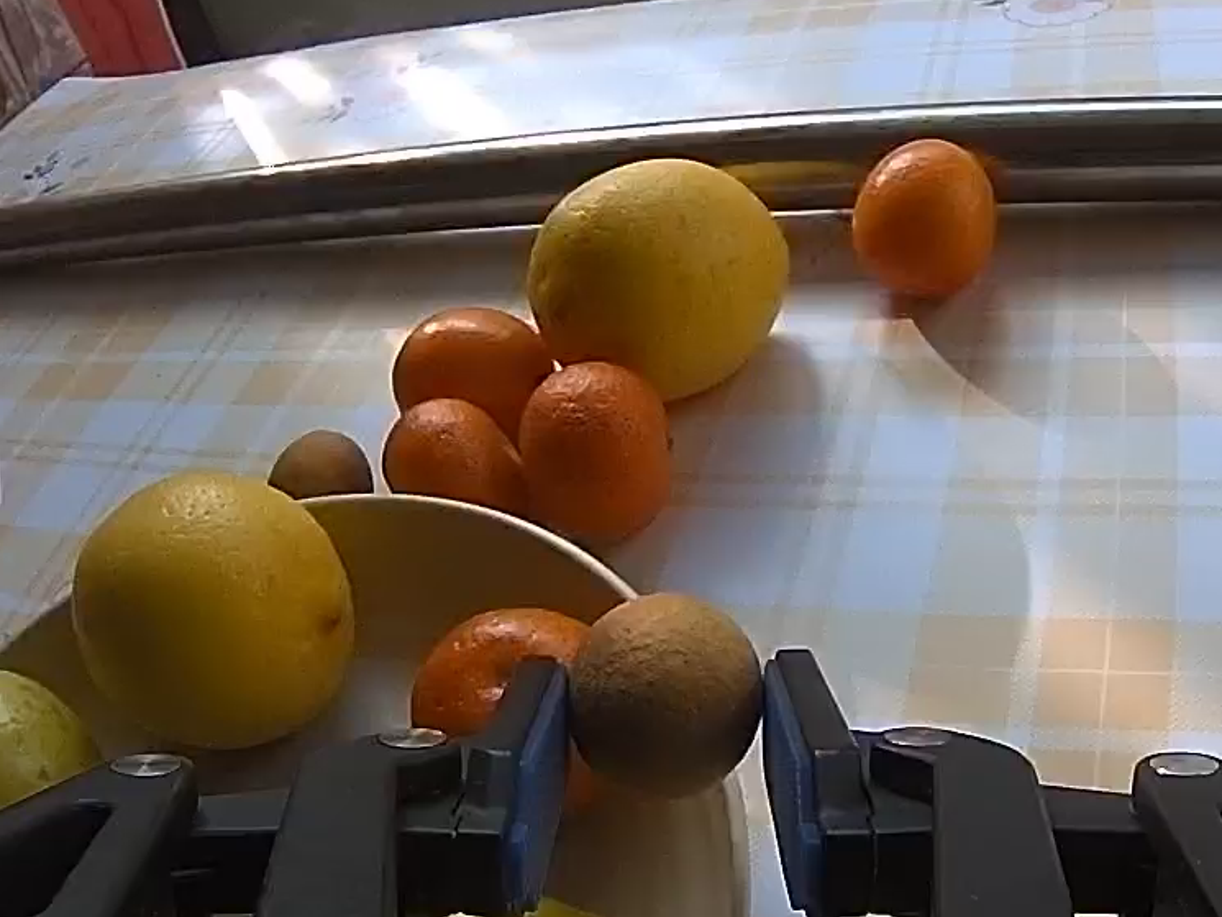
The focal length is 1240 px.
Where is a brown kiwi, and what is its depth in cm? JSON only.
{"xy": [661, 683], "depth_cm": 12.9}
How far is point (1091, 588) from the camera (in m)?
0.233
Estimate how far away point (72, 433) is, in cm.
37.9
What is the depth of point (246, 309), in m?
0.408
